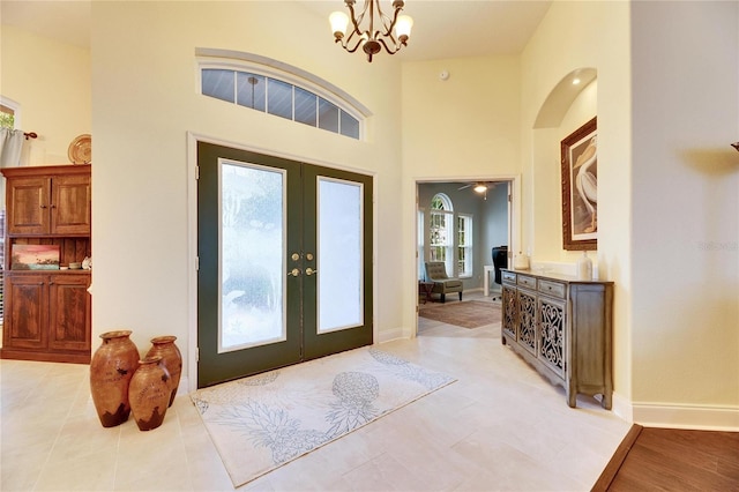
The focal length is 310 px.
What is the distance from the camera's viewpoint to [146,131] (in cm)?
246

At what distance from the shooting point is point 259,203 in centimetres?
303

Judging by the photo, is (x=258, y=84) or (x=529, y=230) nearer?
(x=258, y=84)

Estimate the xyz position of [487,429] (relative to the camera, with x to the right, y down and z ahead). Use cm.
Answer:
(78, 120, 203)

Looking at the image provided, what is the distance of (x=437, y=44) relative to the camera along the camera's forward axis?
394 centimetres

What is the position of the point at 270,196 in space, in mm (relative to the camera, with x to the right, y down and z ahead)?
(-990, -492, 3096)

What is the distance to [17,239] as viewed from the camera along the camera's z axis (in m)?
3.51

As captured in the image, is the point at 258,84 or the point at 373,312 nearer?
the point at 258,84

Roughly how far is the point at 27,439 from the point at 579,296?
3.82 meters

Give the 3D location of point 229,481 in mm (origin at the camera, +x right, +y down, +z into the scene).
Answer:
(-719, 1204, 1582)

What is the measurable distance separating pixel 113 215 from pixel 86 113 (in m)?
2.70

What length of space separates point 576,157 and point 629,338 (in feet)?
6.49

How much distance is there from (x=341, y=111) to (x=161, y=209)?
2330 millimetres

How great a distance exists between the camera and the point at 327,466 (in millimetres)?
1695

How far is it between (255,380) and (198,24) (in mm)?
3219

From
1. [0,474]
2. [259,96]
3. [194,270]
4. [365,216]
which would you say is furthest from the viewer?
[365,216]

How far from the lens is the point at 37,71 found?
3729 millimetres

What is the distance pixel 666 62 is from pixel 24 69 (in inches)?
252

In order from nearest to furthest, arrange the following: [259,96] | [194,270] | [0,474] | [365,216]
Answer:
[0,474], [194,270], [259,96], [365,216]

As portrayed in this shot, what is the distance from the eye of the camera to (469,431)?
2.00 m

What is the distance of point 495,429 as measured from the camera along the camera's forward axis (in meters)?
2.03

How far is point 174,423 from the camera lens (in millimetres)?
2109
